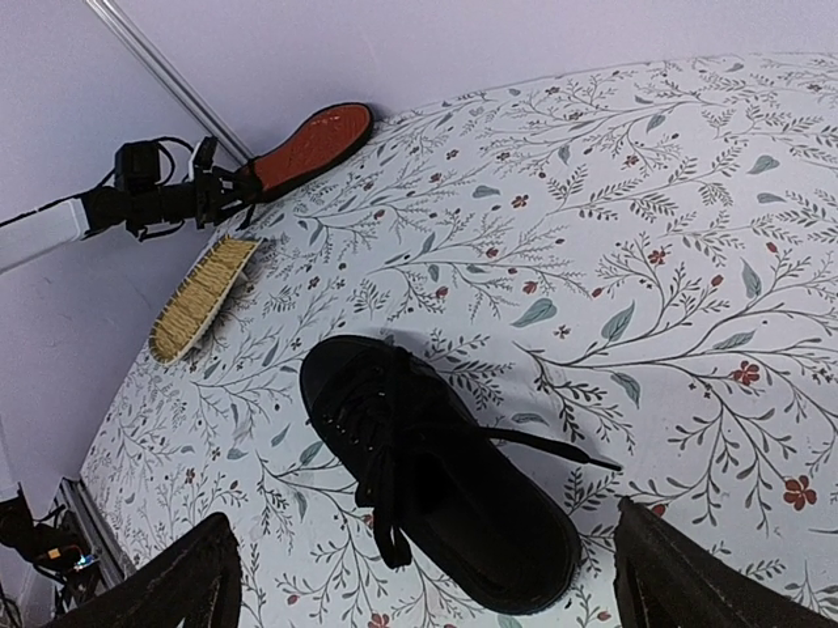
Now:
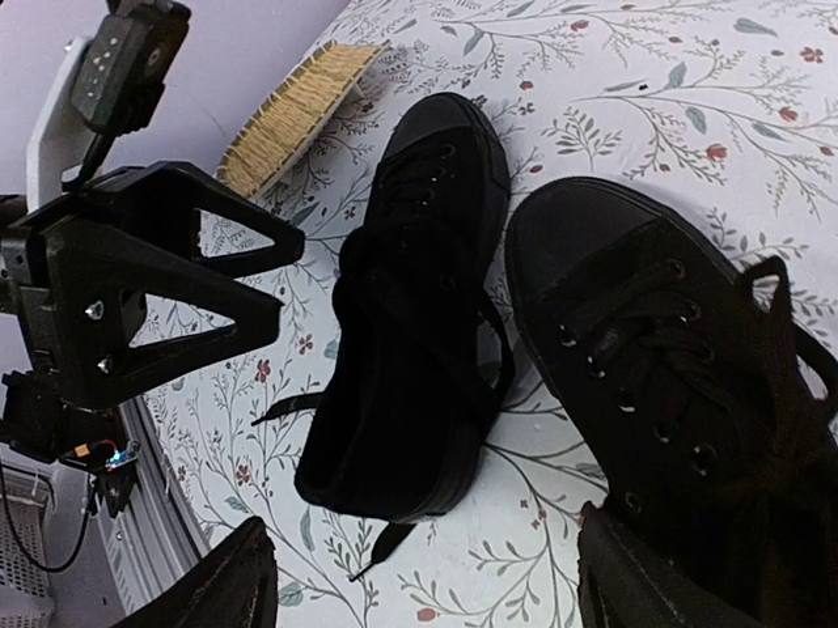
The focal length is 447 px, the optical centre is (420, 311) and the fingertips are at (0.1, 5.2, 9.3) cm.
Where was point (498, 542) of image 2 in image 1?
[324, 542]
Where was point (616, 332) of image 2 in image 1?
[344, 408]
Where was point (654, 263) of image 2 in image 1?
[364, 371]
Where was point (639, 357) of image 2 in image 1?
[355, 416]
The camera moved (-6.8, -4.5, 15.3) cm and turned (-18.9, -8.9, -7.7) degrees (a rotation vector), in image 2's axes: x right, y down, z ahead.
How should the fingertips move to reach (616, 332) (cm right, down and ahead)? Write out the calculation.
In image 1: (344, 408)
Lens distortion: small
Corrected for the turn = (344, 408) rotated by (18.9, 8.9, 7.7) degrees = (413, 253)
Parallax in x = 413 - 616 = -203 px
Pixels from centre = 413 - 420 = -7 px
Depth = (focal length * move right - pixels from centre * move ahead) / parallax = (447 * (-6.8) - (-7) * 15.3) / (-203) = (-3039.6 - (-107.1)) / (-203) = -2932.5 / (-203) = 14.4 cm
Right of the camera ≈ 6.7 cm
Down from the camera ≈ 0.7 cm
From the fingertips = (right, down, depth) - fingertips = (6.7, 0.7, 14.4) - (0.1, 5.2, 9.3) = (6.6, -4.5, 5.1) cm
Would the fingertips close on that exact spot? no
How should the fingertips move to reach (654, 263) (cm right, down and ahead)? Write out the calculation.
In image 1: (364, 371)
Lens distortion: too large to triangulate
Depth by eye ≈ 14.2 cm
Right of the camera ≈ 8.2 cm
Down from the camera ≈ -1.7 cm
From the fingertips = (right, down, depth) - fingertips = (8.2, -1.7, 14.2) - (0.1, 5.2, 9.3) = (8.1, -6.9, 4.9) cm
Would the fingertips close on that exact spot? no
